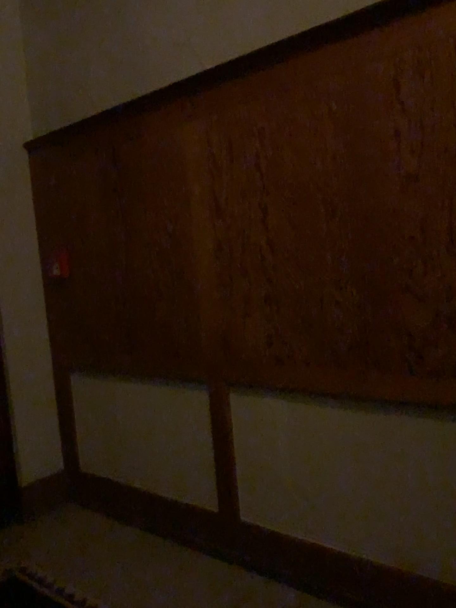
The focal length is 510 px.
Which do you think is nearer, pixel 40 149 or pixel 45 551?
pixel 45 551

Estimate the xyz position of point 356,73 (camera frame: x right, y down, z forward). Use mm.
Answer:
(458, -792, 1805)

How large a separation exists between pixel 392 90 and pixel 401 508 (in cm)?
151

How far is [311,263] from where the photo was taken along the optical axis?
202 centimetres

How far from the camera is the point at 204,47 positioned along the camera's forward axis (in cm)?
224

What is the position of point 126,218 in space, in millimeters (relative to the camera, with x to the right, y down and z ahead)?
(-528, -412, 2662)

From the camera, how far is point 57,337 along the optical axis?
3.19 metres

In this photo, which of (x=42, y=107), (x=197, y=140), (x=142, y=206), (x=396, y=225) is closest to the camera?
(x=396, y=225)

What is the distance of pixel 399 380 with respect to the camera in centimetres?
185

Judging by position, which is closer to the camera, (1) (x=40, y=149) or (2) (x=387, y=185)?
(2) (x=387, y=185)

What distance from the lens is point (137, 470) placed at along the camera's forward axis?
2.88 m

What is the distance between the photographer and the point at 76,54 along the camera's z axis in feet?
9.20

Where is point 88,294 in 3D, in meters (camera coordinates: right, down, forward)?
(-0.81, -0.02, 2.96)

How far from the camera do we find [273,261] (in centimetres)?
212

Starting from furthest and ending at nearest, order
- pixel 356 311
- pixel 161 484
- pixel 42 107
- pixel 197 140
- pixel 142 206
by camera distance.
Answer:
1. pixel 42 107
2. pixel 161 484
3. pixel 142 206
4. pixel 197 140
5. pixel 356 311

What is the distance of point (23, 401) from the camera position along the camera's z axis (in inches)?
122

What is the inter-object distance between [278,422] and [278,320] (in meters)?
0.46

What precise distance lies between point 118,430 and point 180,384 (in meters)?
0.62

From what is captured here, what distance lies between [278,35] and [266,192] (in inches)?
23.6

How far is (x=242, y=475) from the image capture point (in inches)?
94.6

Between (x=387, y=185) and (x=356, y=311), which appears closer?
(x=387, y=185)

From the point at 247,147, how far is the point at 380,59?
617 mm

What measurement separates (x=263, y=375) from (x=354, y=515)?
26.2 inches
